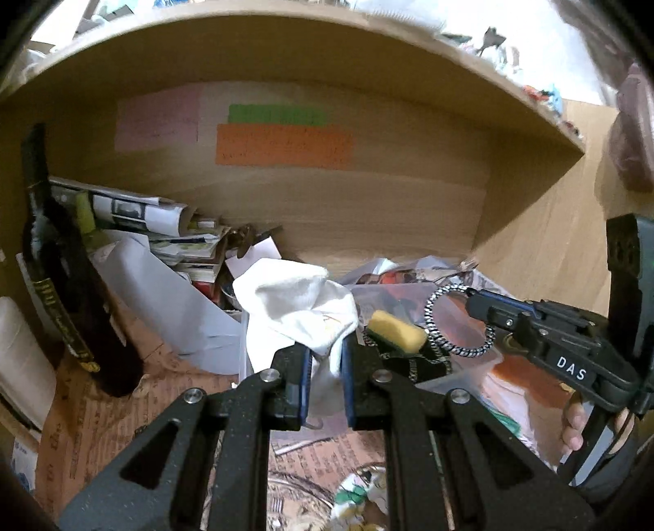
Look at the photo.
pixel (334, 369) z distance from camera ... 105 mm.
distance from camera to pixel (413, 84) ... 227 mm.
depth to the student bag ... No student bag visible.
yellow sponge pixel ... (394, 330)
